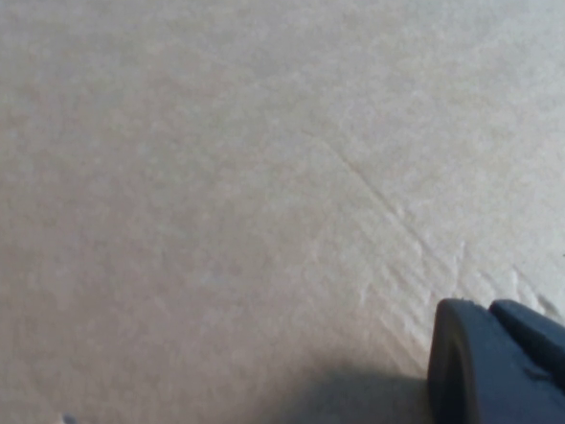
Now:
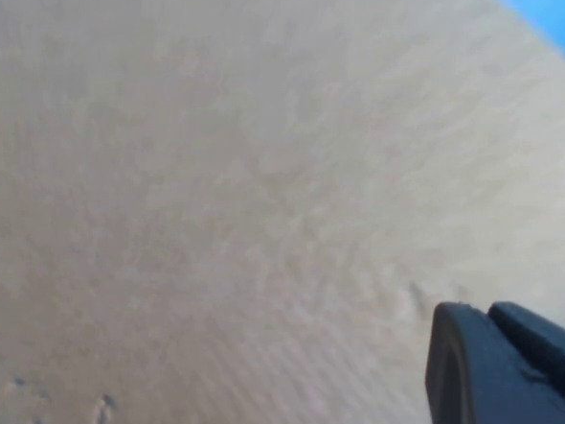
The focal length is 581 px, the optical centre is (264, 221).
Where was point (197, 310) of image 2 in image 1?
[289, 327]
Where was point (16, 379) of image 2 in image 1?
[66, 416]
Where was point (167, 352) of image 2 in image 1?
[255, 381]
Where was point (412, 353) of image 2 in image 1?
hidden
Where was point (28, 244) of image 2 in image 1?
[78, 240]
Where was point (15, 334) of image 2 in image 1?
[65, 356]
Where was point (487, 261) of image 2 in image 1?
out of view
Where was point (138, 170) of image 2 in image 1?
[208, 152]
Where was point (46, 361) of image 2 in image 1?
[105, 392]
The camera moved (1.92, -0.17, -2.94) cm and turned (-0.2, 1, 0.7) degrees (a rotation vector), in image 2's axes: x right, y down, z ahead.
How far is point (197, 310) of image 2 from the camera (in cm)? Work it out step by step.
In image 1: (289, 327)
Lens distortion: small
With the camera's turn undone = (289, 327) rotated by (0.2, -1, -0.7) degrees = (280, 325)
Shift in x = 280 − 197 = 83 px
Pixels from centre = 280 − 264 = 16 px
Depth = (focal length × move right − pixels from centre × move ahead) ÷ shift = (581 × 1.92 − 16 × (-2.94)) ÷ 83 = (1115.52 − (-47.04)) ÷ 83 = 1162.56 ÷ 83 = 14.0 cm
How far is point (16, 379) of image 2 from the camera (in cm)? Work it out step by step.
In image 1: (66, 416)
Lens distortion: small
With the camera's turn undone = (66, 416) rotated by (0.2, -1, -0.7) degrees = (57, 417)
Shift in x = 57 − 16 = 41 px
Pixels from centre = 57 − 264 = -207 px
Depth = (focal length × move right − pixels from centre × move ahead) ÷ shift = (581 × 1.92 − (-207) × (-2.94)) ÷ 41 = (1115.52 − 608.58) ÷ 41 = 506.94 ÷ 41 = 12.4 cm
